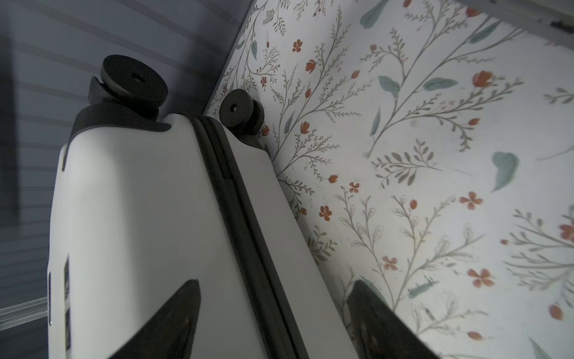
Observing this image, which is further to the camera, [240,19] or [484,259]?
[240,19]

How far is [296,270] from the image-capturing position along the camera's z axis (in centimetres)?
20.2

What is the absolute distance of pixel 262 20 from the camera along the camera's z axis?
325 mm

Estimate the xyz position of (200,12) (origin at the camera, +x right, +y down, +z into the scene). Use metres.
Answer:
(-0.148, -0.269, 0.340)

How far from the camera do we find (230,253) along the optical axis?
0.165 meters

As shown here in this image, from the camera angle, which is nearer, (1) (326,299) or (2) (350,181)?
(1) (326,299)

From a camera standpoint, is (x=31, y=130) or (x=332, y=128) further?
(x=31, y=130)

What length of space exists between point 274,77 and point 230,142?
0.463 ft

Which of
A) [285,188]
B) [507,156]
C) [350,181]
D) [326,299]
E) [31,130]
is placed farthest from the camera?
[31,130]

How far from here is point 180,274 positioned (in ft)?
0.438

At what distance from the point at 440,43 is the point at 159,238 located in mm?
268

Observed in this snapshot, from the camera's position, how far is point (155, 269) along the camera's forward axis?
126 mm

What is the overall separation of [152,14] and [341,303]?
46.8cm

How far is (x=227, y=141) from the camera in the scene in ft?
0.713

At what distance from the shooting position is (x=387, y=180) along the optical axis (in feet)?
0.687

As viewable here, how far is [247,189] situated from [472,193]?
0.189 meters

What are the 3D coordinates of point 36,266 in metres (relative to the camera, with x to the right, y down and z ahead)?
(-0.707, 0.229, 0.547)

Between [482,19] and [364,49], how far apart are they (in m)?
0.090

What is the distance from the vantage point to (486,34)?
166mm

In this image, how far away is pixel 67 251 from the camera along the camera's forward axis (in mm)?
126

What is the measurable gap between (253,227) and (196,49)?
36.2cm

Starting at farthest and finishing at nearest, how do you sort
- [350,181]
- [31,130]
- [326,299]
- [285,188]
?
[31,130] > [285,188] > [350,181] > [326,299]

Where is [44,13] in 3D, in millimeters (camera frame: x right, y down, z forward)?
(-318, -205, 247)
